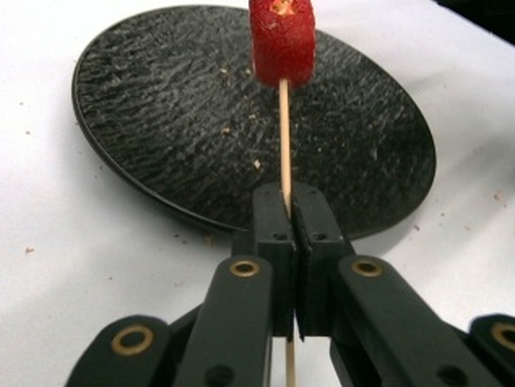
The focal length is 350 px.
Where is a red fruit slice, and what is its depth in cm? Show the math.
Location: (283, 20)
Edge pixels: (252, 42), (314, 42)
Span in pixels = 314 − 252 = 62 px
True span ≈ 1.8 cm
Distance from the camera = focal length × true span ÷ span in pixels = 350 × 1.8 ÷ 62 = 10.2 cm
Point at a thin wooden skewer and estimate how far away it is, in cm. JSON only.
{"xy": [293, 355], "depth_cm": 8.9}
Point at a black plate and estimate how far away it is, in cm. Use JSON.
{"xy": [177, 113], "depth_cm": 19.5}
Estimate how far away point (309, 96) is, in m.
0.237
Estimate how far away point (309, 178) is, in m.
0.185
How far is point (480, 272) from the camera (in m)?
0.183
